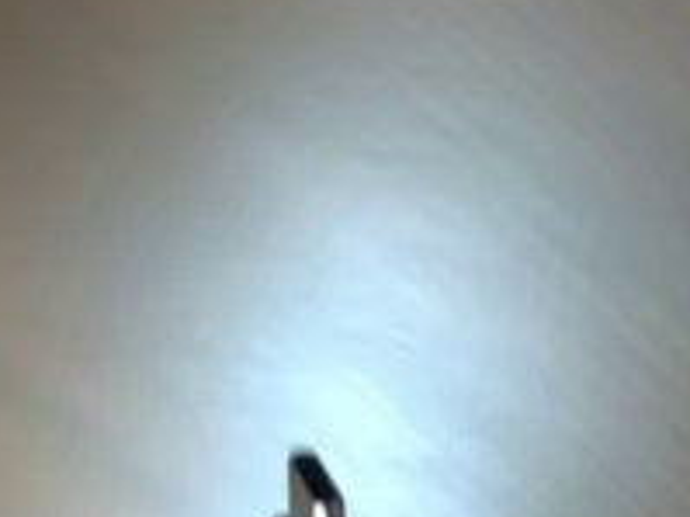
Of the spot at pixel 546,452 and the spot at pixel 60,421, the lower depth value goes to the spot at pixel 546,452.
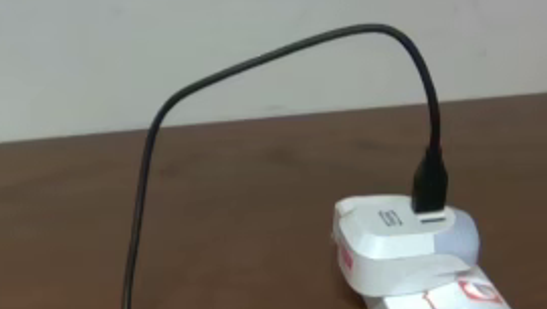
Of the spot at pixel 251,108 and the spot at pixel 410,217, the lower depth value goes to the spot at pixel 410,217.
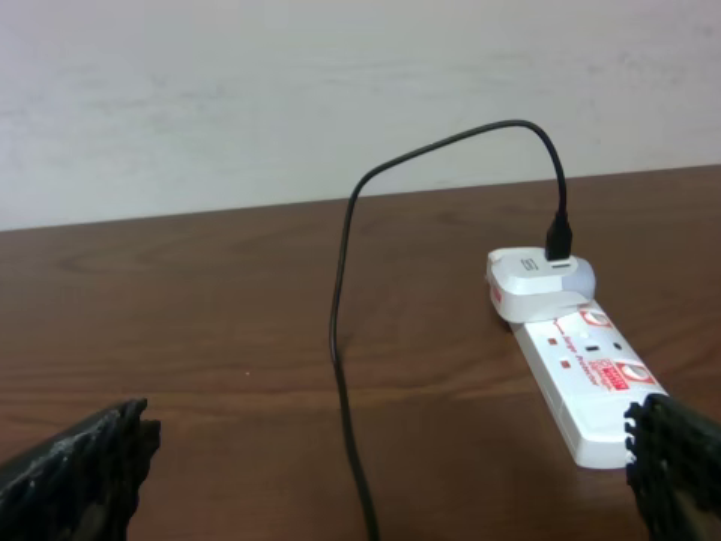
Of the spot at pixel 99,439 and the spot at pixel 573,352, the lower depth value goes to the spot at pixel 99,439.
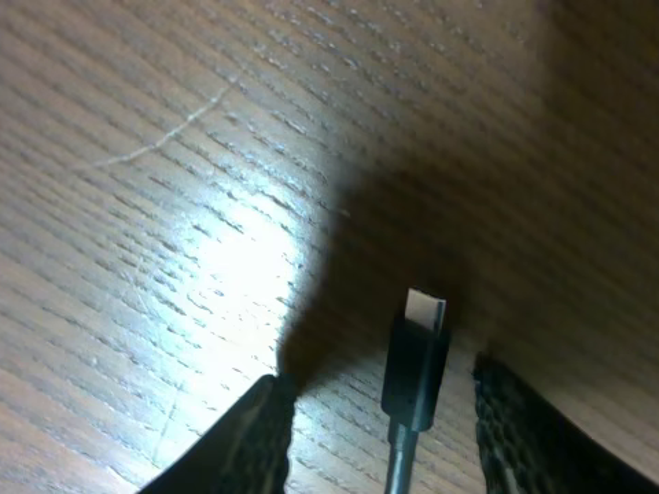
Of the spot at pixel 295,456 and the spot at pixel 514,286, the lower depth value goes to the spot at pixel 514,286.
